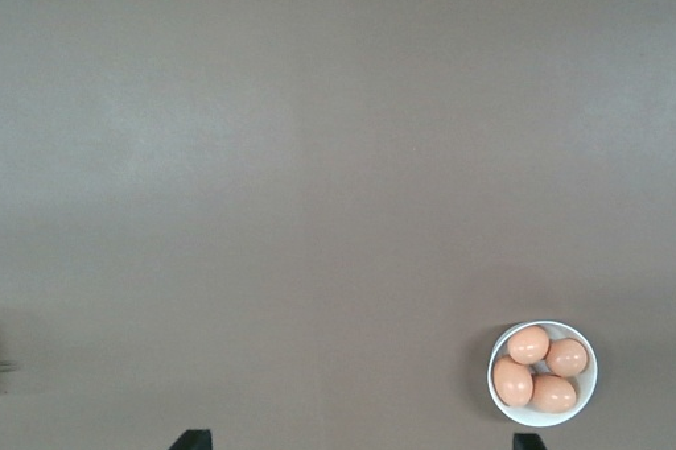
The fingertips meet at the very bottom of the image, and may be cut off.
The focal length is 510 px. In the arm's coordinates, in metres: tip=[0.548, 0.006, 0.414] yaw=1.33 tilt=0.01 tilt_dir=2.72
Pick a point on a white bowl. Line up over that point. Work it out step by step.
White bowl: pixel (584, 382)
Spot straight below the gripper: (386, 273)
Gap right in the picture ≈ 0.211 m
Gap up in the picture ≈ -0.117 m
Picture right, in the arm's axes = (cos(yaw), sin(yaw)) = (cos(1.33), sin(1.33)) = (0.238, 0.971)
Picture up, in the arm's axes = (-sin(yaw), cos(yaw)) = (-0.971, 0.238)
Move = gap right × picture right + gap up × picture up = 0.211 × (0.238, 0.971) + (-0.117) × (-0.971, 0.238) = (0.164, 0.177) m
New position = tip + move = (0.548, 0.006) + (0.164, 0.177) = (0.712, 0.183) m
Length of the move = √(0.164² + 0.177²) = 0.241 m
Lined up before moving (within 0.02 m)? 0.241 ≥ 0.02, so no
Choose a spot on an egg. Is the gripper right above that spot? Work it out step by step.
Egg: pixel (512, 378)
Spot straight below the gripper: (386, 273)
Gap right in the picture ≈ 0.133 m
Gap up in the picture ≈ -0.109 m
Picture right, in the arm's axes = (cos(yaw), sin(yaw)) = (cos(1.33), sin(1.33)) = (0.238, 0.971)
Picture up, in the arm's axes = (-sin(yaw), cos(yaw)) = (-0.971, 0.238)
Move = gap right × picture right + gap up × picture up = 0.133 × (0.238, 0.971) + (-0.109) × (-0.971, 0.238) = (0.137, 0.103) m
New position = tip + move = (0.548, 0.006) + (0.137, 0.103) = (0.685, 0.109) m
Length of the move = √(0.137² + 0.103²) = 0.171 m
Lined up (within 0.02 m)? 0.171 ≥ 0.02, so no
